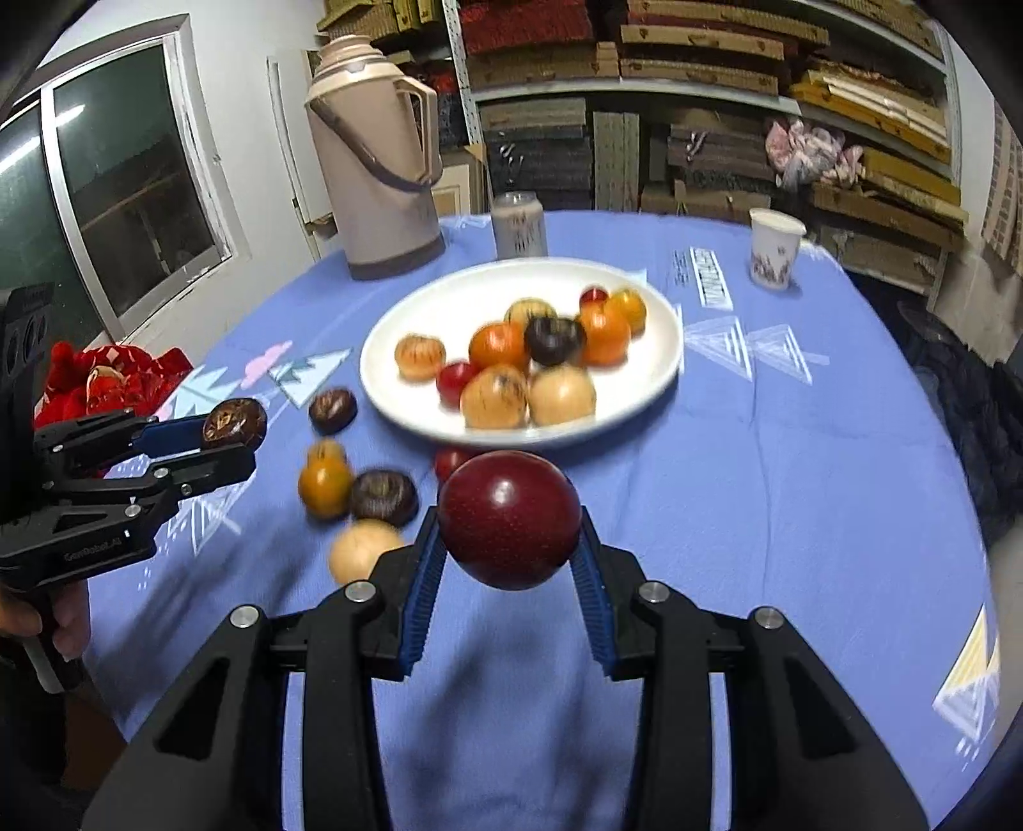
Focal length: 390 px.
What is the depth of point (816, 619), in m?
0.14
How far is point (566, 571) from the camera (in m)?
0.19
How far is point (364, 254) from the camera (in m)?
0.51
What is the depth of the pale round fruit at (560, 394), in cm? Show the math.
True size: about 4.2 cm
Edge pixels: (529, 403), (593, 385)
Size in the image = sqrt((593 - 529)^2 + (403 - 385)^2) = 66 px
Depth = focal length * true size / size in the image = 390 * 4.2 / 66 = 24.8 cm
